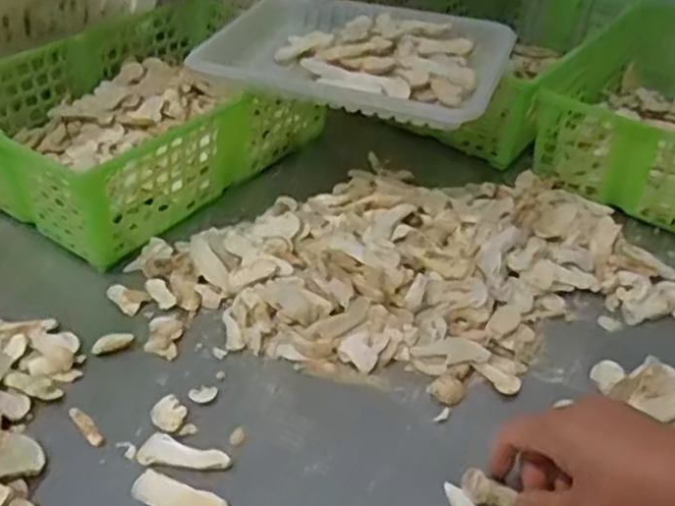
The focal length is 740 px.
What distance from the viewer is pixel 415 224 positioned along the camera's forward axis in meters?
0.68

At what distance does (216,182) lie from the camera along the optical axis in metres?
0.70

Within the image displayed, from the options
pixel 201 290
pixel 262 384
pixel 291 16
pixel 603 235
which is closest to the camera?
pixel 262 384

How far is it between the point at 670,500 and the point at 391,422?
19.6cm

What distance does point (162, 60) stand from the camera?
0.83 meters

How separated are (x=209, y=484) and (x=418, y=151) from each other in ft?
1.53

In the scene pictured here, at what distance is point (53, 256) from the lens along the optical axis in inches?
25.19

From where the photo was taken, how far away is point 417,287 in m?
0.58

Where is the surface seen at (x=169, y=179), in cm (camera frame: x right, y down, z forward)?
(-14.6, -6.4, 65.1)

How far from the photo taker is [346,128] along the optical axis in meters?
0.82

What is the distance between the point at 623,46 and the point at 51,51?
0.67 meters

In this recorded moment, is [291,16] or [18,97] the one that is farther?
[291,16]

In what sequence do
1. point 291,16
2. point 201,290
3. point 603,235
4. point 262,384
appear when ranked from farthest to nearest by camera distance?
point 291,16 > point 603,235 > point 201,290 > point 262,384

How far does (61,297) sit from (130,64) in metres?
0.31

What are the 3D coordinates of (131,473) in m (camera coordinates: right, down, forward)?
(-0.132, 0.141, 0.473)

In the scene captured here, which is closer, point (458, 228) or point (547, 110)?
point (458, 228)

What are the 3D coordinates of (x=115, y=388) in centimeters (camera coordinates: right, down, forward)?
(-15.8, 9.7, 52.9)

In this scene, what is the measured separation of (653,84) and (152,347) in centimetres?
78.9

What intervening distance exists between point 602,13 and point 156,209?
0.69 meters

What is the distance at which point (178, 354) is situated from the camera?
1.834 feet

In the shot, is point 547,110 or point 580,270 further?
point 547,110

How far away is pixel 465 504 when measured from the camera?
0.46 metres

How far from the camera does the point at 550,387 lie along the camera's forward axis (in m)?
0.55
